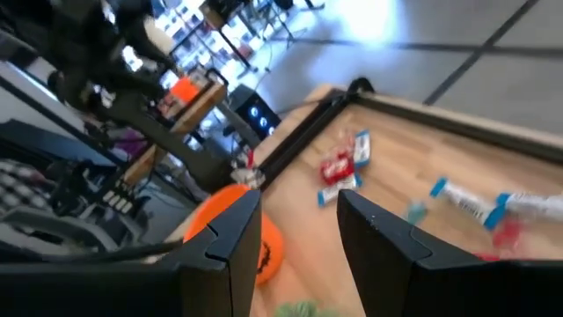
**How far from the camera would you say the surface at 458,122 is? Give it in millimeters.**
About 471 mm

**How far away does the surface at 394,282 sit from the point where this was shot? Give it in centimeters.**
About 6.6 cm

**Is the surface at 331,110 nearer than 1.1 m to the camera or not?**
Yes

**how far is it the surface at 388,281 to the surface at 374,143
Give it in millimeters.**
About 536 mm

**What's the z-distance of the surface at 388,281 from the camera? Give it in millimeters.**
About 69 mm

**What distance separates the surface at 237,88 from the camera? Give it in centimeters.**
About 248.2 cm

